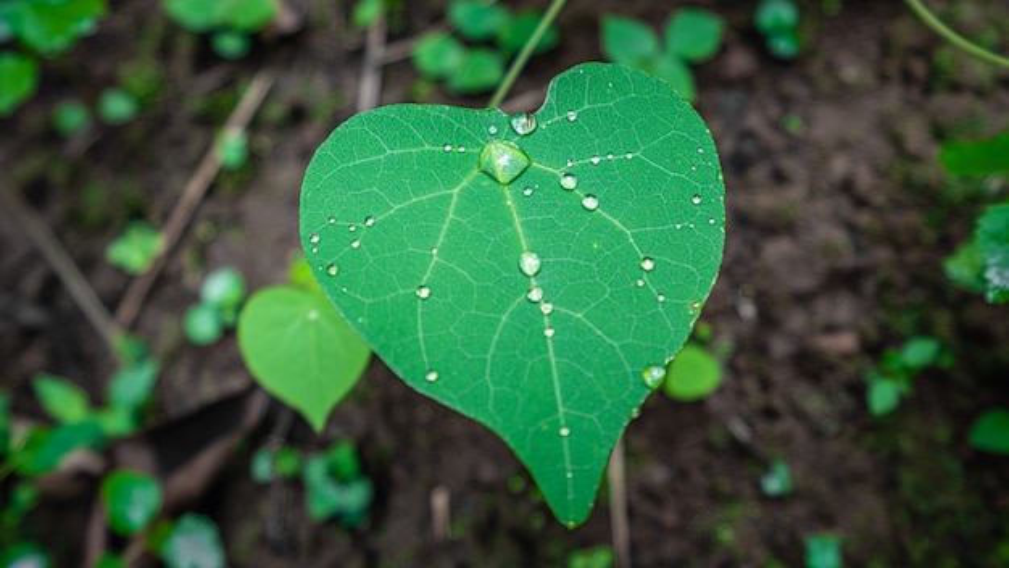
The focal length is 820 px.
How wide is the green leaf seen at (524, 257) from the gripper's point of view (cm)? roughly 6.6 centimeters
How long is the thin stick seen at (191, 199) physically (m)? 0.095 meters.
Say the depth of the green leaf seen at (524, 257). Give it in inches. Roughly 5.2 inches.
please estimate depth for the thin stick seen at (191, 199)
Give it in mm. Depth: 265 millimeters.
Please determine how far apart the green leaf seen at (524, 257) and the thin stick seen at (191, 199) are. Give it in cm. About 17.1 centimeters apart.
